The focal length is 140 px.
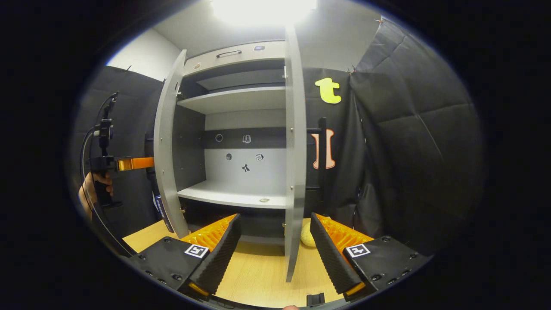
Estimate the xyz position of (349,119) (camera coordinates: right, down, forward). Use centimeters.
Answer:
(56.1, -34.1, 91.4)

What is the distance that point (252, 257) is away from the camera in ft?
1.526

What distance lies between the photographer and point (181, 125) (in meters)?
0.524

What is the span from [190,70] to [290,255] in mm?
789

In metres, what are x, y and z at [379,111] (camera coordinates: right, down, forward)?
(0.586, -0.299, 0.577)

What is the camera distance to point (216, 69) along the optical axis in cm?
43.4

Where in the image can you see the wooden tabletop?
(262, 275)

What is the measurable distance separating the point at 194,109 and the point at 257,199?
0.584 metres

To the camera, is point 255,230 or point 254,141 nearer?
point 255,230

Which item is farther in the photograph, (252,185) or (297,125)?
(252,185)

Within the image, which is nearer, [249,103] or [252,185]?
[249,103]

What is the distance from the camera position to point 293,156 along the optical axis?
0.178 meters

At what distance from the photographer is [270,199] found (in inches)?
21.19

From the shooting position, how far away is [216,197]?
1.652 ft

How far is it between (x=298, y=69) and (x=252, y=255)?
0.738 meters

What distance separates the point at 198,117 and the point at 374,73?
107.7cm

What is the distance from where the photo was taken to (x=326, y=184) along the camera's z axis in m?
0.954

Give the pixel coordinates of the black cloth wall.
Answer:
(413, 163)

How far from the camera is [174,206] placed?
441 mm
